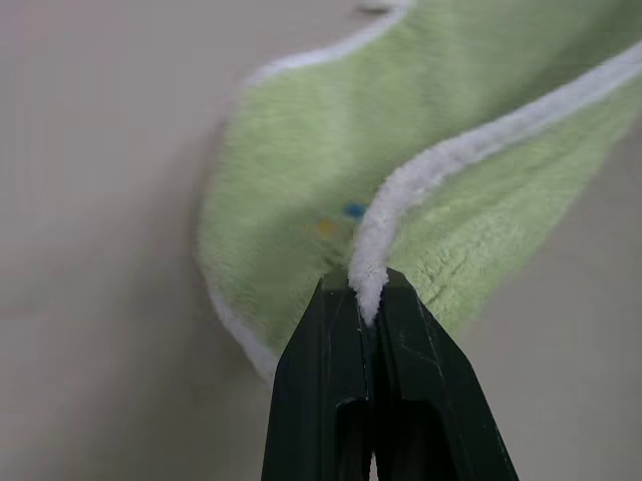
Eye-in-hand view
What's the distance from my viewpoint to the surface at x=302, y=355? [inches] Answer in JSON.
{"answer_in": 2.6}
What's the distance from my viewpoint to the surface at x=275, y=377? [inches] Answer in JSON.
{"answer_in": 2.5}
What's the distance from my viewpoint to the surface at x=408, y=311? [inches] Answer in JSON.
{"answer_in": 2.8}
